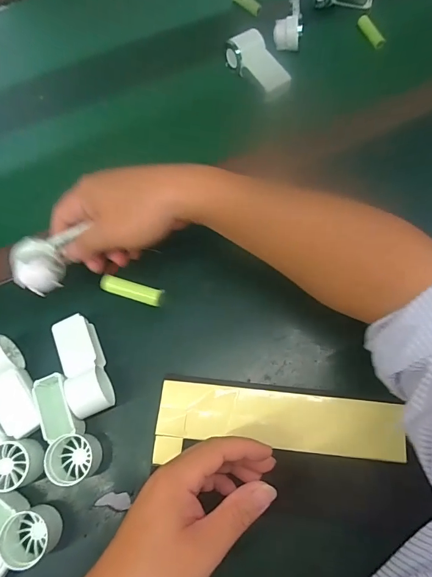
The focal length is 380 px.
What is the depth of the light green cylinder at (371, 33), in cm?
50.6
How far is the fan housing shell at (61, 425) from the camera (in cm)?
34.6
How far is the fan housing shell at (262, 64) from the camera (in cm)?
48.0
